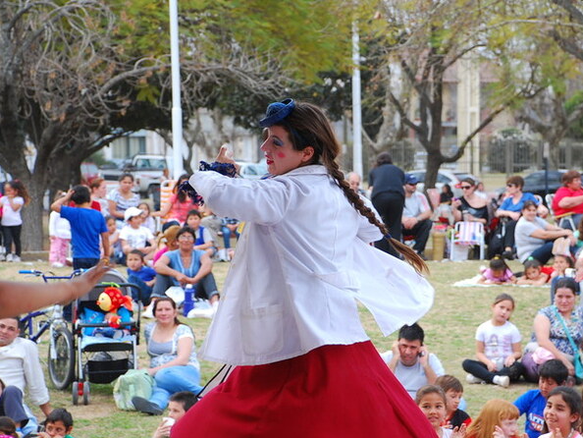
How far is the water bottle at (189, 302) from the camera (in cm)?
1186.7
